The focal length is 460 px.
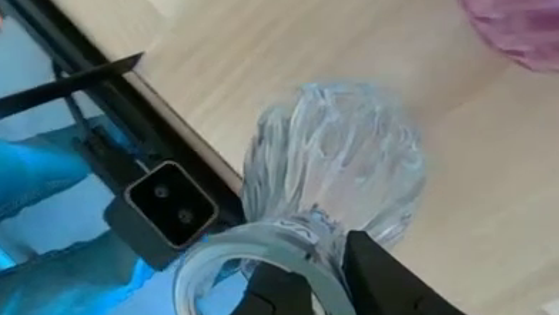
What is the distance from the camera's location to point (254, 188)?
130mm

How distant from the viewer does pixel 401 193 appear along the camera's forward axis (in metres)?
0.132

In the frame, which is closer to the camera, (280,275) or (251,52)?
(280,275)

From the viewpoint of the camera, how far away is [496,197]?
177mm

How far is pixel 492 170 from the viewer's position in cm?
17.4

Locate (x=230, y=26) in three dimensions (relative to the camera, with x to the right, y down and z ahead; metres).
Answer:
(-0.020, -0.053, 0.190)

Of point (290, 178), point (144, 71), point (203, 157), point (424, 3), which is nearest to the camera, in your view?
point (290, 178)

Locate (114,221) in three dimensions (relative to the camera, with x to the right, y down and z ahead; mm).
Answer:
(-86, 34, 244)

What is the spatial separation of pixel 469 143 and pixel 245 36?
9.6 cm

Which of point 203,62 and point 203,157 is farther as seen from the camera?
point 203,157

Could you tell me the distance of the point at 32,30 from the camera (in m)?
0.282

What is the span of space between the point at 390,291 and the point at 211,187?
20.9 cm

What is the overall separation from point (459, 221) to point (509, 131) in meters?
0.042

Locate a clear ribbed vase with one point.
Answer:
[334, 173]

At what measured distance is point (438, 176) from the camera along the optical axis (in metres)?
0.182

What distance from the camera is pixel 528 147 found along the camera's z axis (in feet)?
0.545

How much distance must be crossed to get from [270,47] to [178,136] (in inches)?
4.51

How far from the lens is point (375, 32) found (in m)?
0.170
